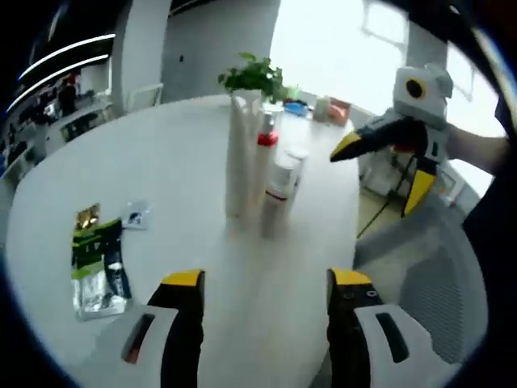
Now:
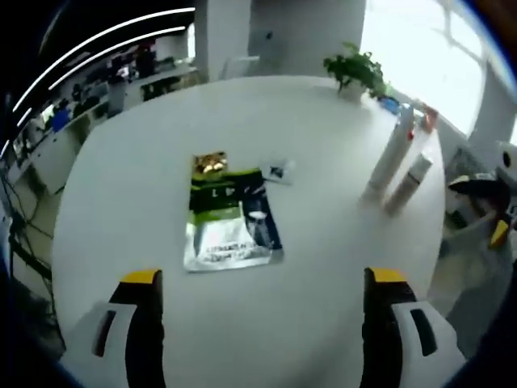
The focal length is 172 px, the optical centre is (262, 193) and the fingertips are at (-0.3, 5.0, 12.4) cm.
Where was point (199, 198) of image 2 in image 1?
[78, 254]
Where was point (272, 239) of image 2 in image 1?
[124, 289]
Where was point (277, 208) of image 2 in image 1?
[132, 256]
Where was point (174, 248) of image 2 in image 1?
[68, 300]
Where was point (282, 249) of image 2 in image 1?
[131, 297]
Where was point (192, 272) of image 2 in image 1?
[82, 320]
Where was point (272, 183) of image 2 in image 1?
[130, 231]
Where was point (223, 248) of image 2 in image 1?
[94, 299]
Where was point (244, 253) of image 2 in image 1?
[107, 303]
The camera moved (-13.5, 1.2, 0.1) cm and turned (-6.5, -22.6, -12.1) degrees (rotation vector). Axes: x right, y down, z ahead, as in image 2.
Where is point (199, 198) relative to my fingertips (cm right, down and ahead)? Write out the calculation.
Same point in image 1: (78, 254)
Lens distortion: too large to triangulate
Estimated depth ≈ 24.2 cm
Right of the camera ≈ -9.4 cm
Down from the camera ≈ 0.7 cm
Offset = (right, down, depth) - fingertips = (-9.4, 0.7, 24.2) - (-0.3, 5.0, 12.4) = (-9.1, -4.3, 11.8) cm
Between the fingers? no
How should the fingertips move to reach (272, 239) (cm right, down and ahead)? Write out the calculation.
Same point in image 1: (124, 289)
Lens distortion: too large to triangulate
Estimated depth ≈ 20.5 cm
Right of the camera = (x - centre x) · depth / focal length = (272 - 262) · 20.5 / 172 = 1.2 cm
Down from the camera = (y - centre y) · depth / focal length = (239 - 193) · 20.5 / 172 = 5.5 cm
Offset = (right, down, depth) - fingertips = (1.2, 5.5, 20.5) - (-0.3, 5.0, 12.4) = (1.5, 0.5, 8.1) cm
Between the fingers? no
